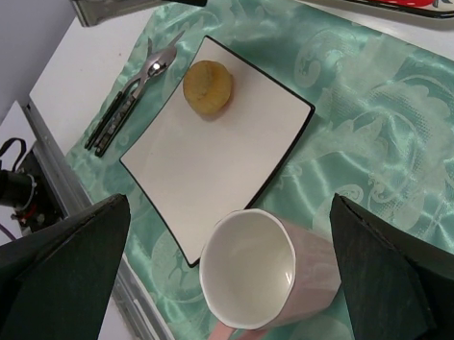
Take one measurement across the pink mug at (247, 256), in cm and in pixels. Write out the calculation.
Real span ≈ 8.5 cm
Opposite edges: (226, 217), (285, 324)
Apparent span = √((285 − 226)² + (324 − 217)²) = 122 px
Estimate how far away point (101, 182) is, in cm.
58.0
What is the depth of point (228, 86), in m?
0.447
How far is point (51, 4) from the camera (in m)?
0.818
